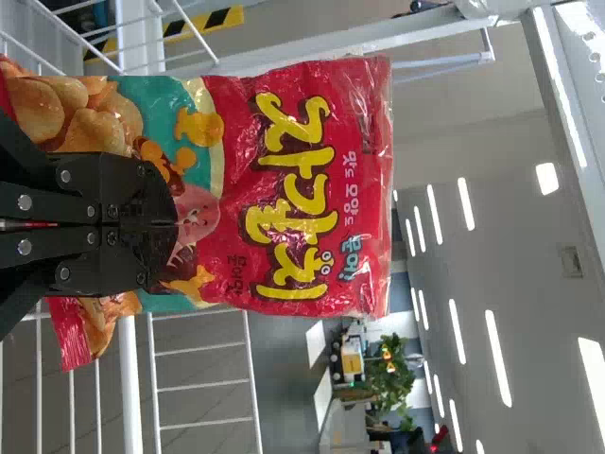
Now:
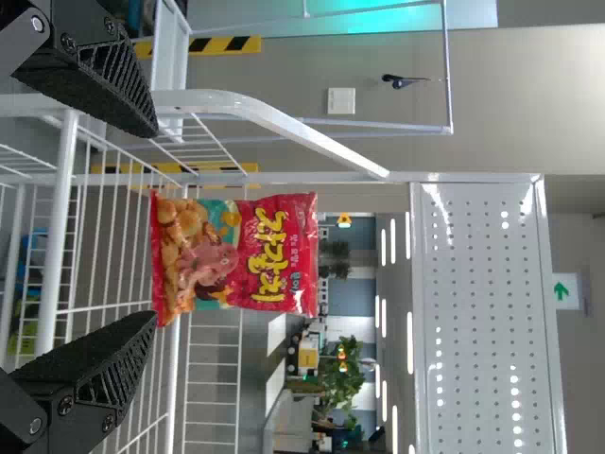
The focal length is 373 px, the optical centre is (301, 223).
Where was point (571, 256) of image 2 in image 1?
out of view
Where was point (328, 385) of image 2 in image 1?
[378, 388]
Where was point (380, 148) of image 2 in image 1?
[404, 103]
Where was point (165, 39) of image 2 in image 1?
[131, 19]
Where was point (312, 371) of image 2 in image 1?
[359, 376]
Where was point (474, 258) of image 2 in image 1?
out of view
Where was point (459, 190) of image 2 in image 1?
out of view
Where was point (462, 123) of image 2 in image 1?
[499, 54]
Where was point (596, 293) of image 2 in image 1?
out of view
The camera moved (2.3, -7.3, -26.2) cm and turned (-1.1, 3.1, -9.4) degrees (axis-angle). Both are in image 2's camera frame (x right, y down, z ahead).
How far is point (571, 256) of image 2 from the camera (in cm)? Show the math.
Match in image 1: out of view, so can't triangulate
Depth by eye ≈ 226.7 cm
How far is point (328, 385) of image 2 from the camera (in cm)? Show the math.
Match in image 1: (378, 388)
Lens distortion: small
Without the rotation = (378, 388) rotated by (1.1, -3.1, 9.4) degrees = (330, 387)
Parallax in x = 330 − 328 = 2 px, too small to triangulate
Depth by eye ≈ 802.9 cm
